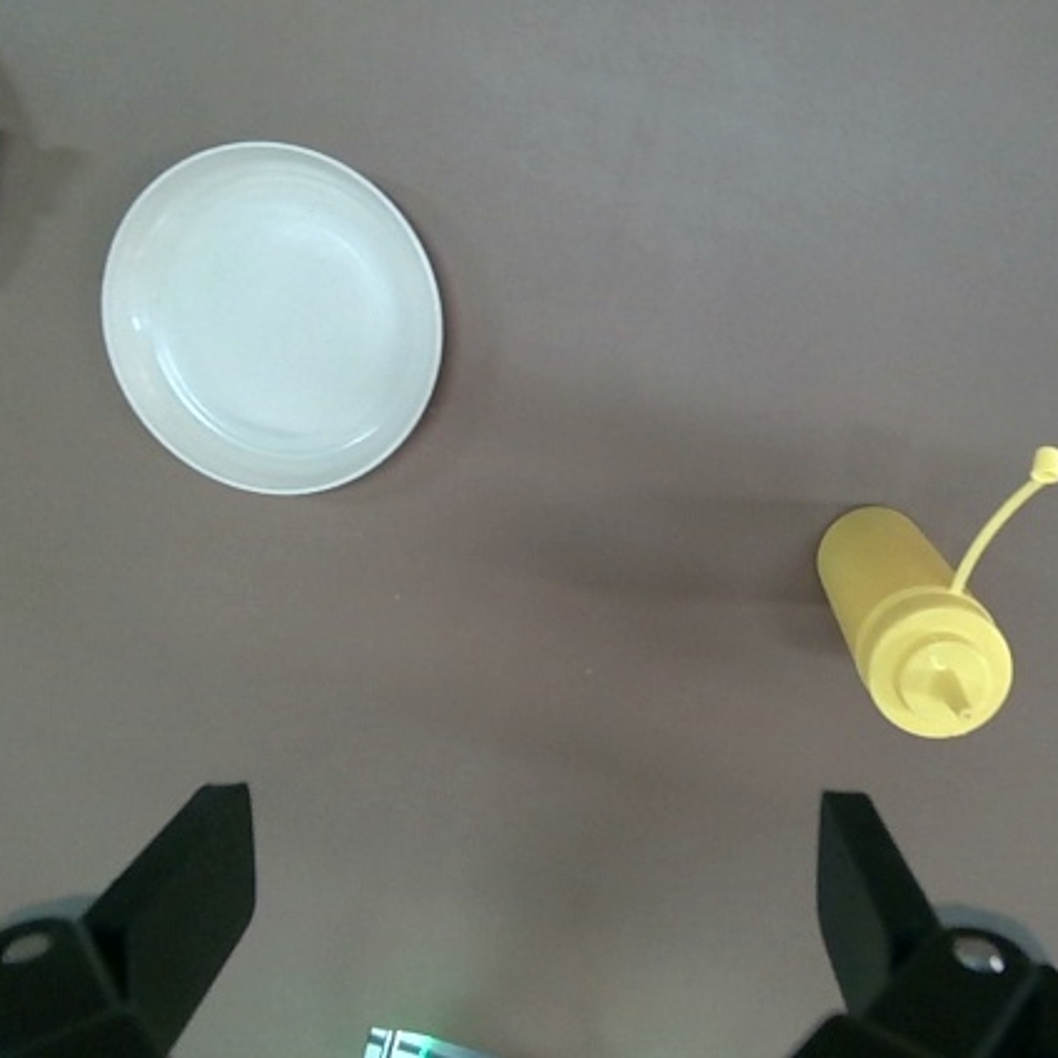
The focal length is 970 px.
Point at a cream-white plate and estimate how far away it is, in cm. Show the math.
Pixel: (270, 295)
Opposite edges: (273, 143), (273, 492)
Size in the image = 492 - 143 = 349 px
Actual size: about 20.1 cm
Depth = focal length * actual size / size in the image = 970 * 20.1 / 349 = 55.9 cm
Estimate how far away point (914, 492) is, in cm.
56.4
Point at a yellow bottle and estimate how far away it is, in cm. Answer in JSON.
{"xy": [931, 652], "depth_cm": 40.9}
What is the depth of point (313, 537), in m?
0.601
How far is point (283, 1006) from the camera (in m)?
0.680
